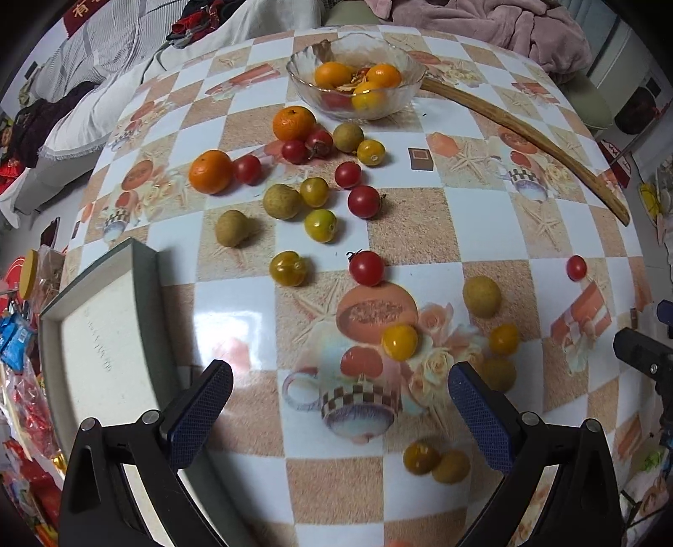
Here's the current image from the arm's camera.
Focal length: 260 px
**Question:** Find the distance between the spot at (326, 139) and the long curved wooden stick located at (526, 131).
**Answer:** 22.3 cm

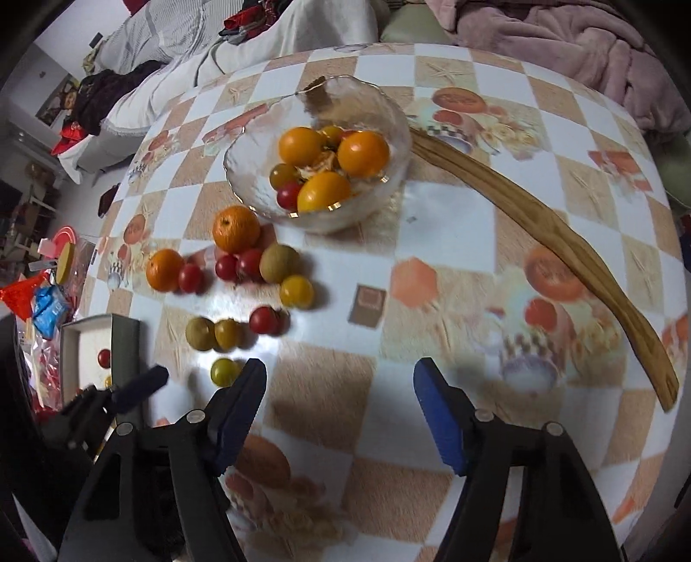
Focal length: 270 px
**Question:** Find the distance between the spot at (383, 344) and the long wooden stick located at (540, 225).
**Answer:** 13.4 cm

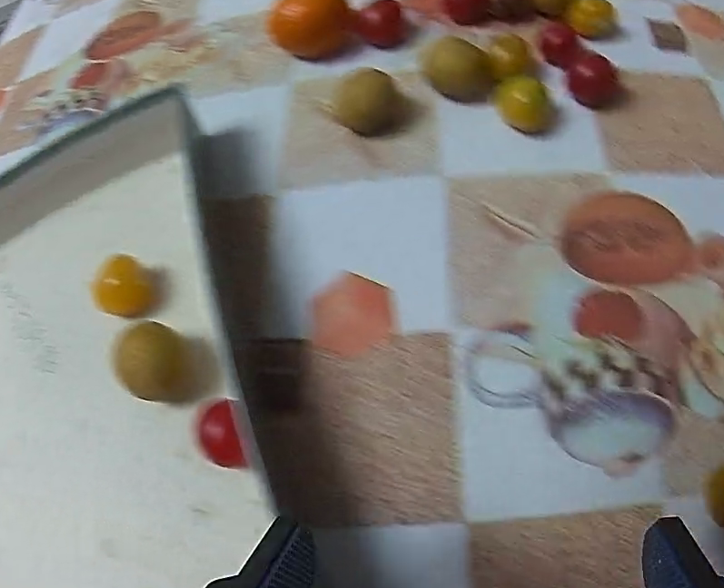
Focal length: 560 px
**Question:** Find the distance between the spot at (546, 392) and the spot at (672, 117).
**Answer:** 14.3 cm

